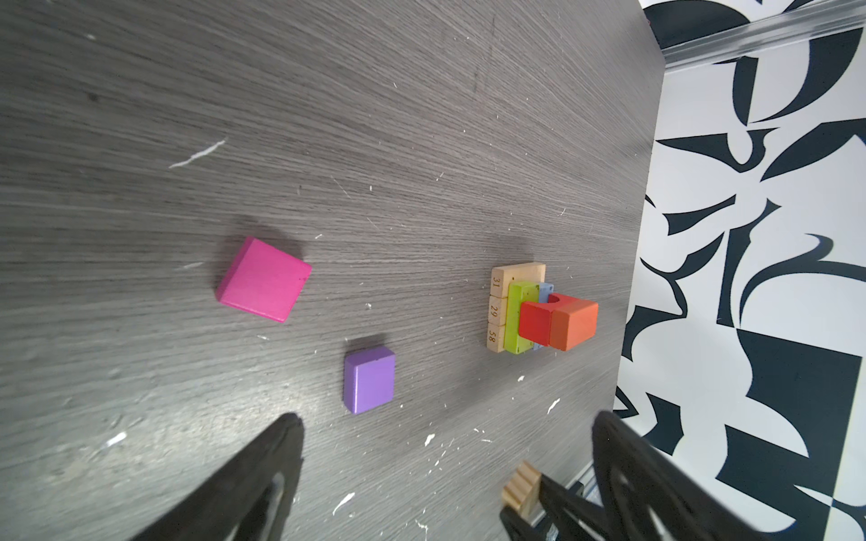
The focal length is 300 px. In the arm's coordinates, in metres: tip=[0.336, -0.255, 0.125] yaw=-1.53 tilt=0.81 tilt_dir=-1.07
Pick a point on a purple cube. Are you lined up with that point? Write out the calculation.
Purple cube: at (368, 367)
Where the gripper would land if lowered vertically: (308, 334)
Error right in the image ≈ 0.028 m
Error up in the image ≈ -0.023 m
Image right, in the arm's axes = (cos(yaw), sin(yaw)) = (cos(-1.53), sin(-1.53)) = (0.041, -0.999)
Image up, in the arm's axes = (-sin(yaw), cos(yaw)) = (0.999, 0.041)
Move = error right × image right + error up × image up = 0.028 × (0.041, -0.999) + (-0.023) × (0.999, 0.041) = (-0.022, -0.029) m
Target = tip + move = (0.336, -0.255) + (-0.022, -0.029) = (0.314, -0.284) m
Length of the move = √((-0.022)² + (-0.029)²) = 0.036 m
Lined up (within 0.02 m)? 0.036 ≥ 0.02, so no
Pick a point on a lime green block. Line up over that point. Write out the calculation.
Lime green block: at (521, 290)
Where the gripper would land if lowered vertically: (308, 334)
Error right in the image ≈ 0.175 m
Error up in the image ≈ 0.000 m
Image right, in the arm's axes = (cos(yaw), sin(yaw)) = (cos(-1.53), sin(-1.53)) = (0.041, -0.999)
Image up, in the arm's axes = (-sin(yaw), cos(yaw)) = (0.999, 0.041)
Move = error right × image right + error up × image up = 0.175 × (0.041, -0.999) + 0.000 × (0.999, 0.041) = (0.007, -0.175) m
Target = tip + move = (0.336, -0.255) + (0.007, -0.175) = (0.343, -0.430) m
Length of the move = √(0.007² + (-0.175)²) = 0.175 m
Lined up before moving (within 0.02 m)? 0.175 ≥ 0.02, so no
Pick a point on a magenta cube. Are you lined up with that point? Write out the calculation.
Magenta cube: at (260, 288)
Where the gripper would land if lowered vertically: (308, 334)
Error right in the image ≈ -0.026 m
Error up in the image ≈ 0.031 m
Image right, in the arm's axes = (cos(yaw), sin(yaw)) = (cos(-1.53), sin(-1.53)) = (0.041, -0.999)
Image up, in the arm's axes = (-sin(yaw), cos(yaw)) = (0.999, 0.041)
Move = error right × image right + error up × image up = -0.026 × (0.041, -0.999) + 0.031 × (0.999, 0.041) = (0.030, 0.027) m
Target = tip + move = (0.336, -0.255) + (0.030, 0.027) = (0.366, -0.228) m
Length of the move = √(0.030² + 0.027²) = 0.040 m
Lined up (within 0.02 m)? 0.040 ≥ 0.02, so no
